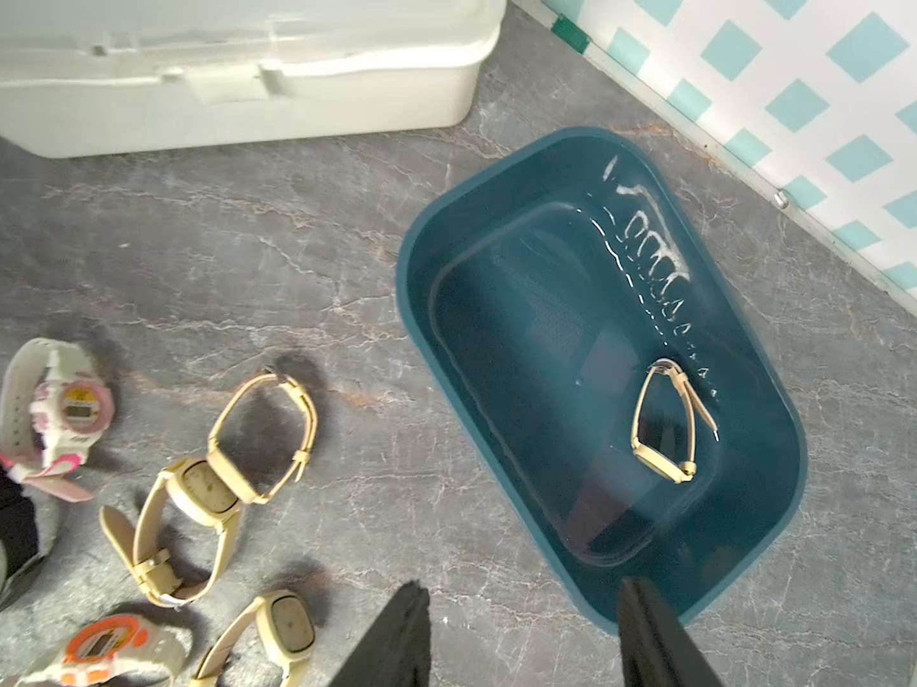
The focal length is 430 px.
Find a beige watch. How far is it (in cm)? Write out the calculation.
Location: (678, 472)
Endpoints: (646, 464), (692, 387)
Size in the image = √((692 − 646)² + (464 − 387)²) = 90 px
Real size ≈ 5.9 cm
Depth = focal length × real size ÷ size in the image = 430 × 5.9 ÷ 90 = 28.2 cm
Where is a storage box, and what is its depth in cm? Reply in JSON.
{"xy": [80, 78], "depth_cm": 18.1}
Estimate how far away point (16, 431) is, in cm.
21.8
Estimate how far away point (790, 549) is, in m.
0.320
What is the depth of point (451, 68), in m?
0.226
